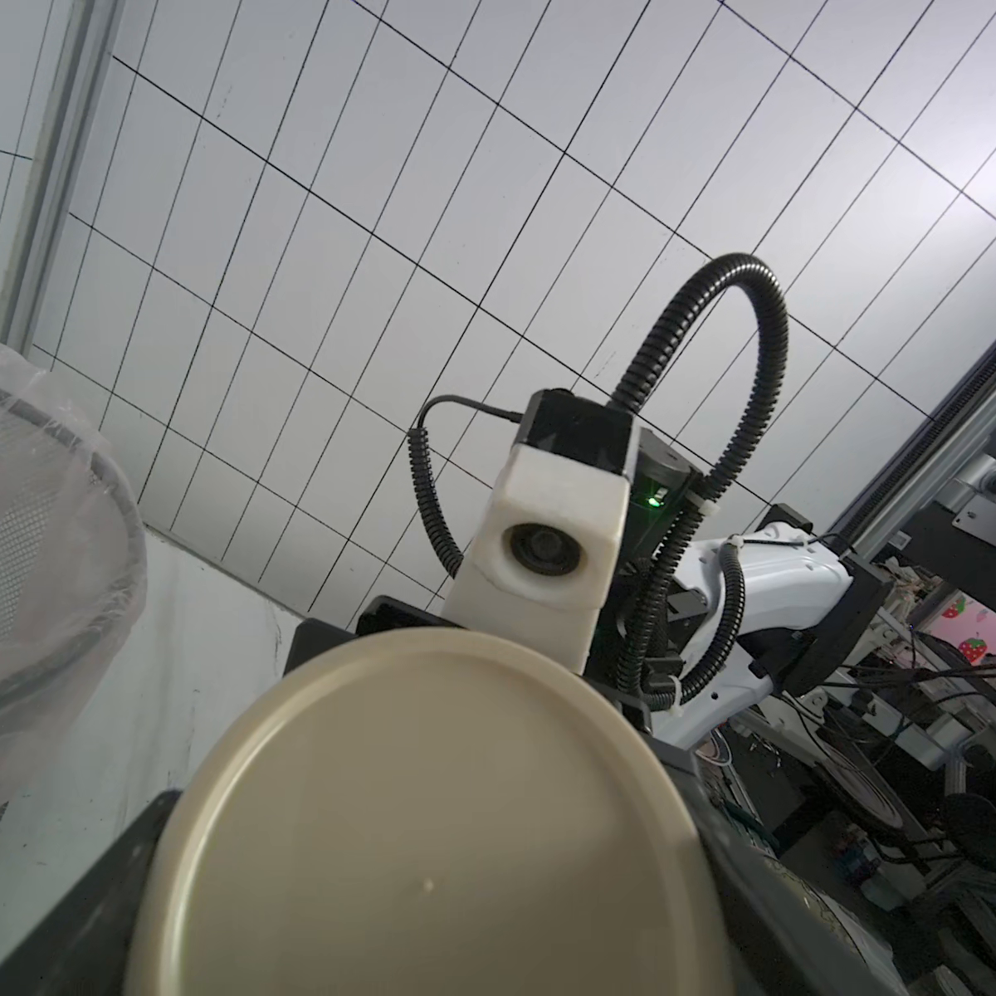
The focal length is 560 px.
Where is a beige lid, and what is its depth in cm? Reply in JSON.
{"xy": [427, 832], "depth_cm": 8.8}
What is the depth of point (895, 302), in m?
0.593
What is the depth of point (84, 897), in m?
0.072
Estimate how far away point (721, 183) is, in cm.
57.1
